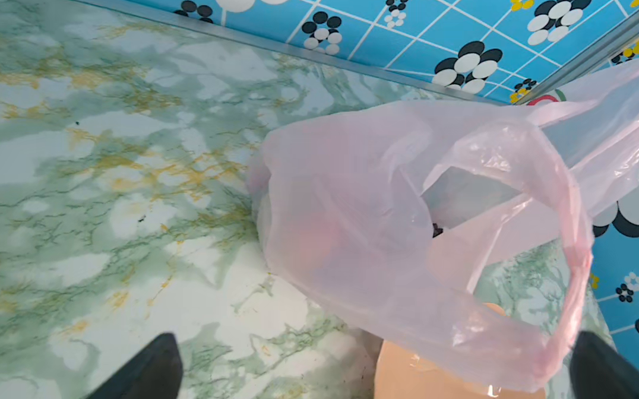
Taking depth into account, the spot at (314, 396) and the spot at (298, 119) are 32 centimetres apart.
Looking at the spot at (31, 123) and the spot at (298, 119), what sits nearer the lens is the spot at (31, 123).
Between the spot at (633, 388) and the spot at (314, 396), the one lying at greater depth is the spot at (314, 396).
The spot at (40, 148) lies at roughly 42 centimetres from the camera.
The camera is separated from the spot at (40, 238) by 40 centimetres.
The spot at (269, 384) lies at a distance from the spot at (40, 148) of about 31 centimetres.
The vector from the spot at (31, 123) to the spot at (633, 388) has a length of 49 centimetres.
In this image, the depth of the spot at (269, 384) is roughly 44 centimetres.
